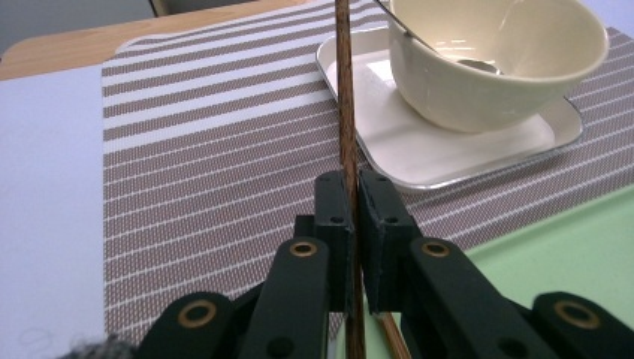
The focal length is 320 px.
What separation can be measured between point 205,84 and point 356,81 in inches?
4.53

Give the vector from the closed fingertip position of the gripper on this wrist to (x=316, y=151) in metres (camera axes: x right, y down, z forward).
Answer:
(-0.011, -0.024, 0.098)

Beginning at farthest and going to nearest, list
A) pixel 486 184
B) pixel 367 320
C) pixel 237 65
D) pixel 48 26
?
pixel 48 26
pixel 237 65
pixel 486 184
pixel 367 320

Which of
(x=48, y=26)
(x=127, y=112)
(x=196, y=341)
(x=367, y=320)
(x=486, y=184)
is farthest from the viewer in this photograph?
(x=48, y=26)

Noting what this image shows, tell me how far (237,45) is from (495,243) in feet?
0.80

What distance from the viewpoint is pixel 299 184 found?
0.641 feet

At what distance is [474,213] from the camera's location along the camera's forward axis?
7.35 inches

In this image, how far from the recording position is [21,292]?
15.7 centimetres

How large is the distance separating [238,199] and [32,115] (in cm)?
16.6

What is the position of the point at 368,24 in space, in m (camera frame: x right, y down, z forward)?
(0.048, -0.140, 0.294)

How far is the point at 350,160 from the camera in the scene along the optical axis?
0.11 m

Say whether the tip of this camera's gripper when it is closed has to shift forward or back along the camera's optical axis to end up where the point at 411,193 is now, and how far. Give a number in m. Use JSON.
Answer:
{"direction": "forward", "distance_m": 0.079}

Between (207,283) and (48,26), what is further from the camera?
(48,26)

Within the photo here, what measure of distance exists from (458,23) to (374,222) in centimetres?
21.2

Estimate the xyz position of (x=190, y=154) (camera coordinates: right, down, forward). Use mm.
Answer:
(-80, -15, 207)

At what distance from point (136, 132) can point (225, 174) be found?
0.239 feet

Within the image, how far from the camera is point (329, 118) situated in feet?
0.75

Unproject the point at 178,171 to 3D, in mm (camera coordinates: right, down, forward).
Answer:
(-85, -5, 199)

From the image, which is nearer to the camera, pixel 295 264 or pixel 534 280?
pixel 295 264

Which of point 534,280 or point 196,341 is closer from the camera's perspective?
point 196,341

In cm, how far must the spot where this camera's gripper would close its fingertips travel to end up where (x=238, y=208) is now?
9.2

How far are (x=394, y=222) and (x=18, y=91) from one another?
0.29 meters

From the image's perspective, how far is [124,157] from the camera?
8.04 inches

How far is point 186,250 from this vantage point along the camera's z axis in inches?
6.71

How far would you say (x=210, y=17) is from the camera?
1.086 ft

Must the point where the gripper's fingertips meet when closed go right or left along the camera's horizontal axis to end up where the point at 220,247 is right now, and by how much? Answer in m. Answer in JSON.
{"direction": "left", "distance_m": 0.061}

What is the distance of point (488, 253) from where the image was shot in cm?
16.6
